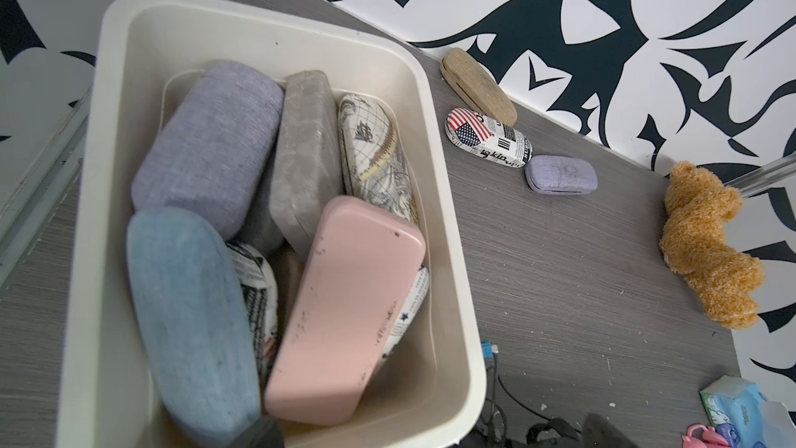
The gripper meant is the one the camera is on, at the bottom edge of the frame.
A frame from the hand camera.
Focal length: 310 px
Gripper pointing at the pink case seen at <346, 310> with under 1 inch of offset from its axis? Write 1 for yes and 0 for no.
0
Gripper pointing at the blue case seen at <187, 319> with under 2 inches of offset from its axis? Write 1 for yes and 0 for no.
0
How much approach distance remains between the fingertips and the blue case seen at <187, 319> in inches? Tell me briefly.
2.2 inches in the pointing direction.
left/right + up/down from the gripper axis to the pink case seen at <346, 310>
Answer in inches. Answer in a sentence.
You'd move 1.8 inches left and 0.8 inches down.
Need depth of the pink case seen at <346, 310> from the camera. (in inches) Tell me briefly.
7.3 inches or so.
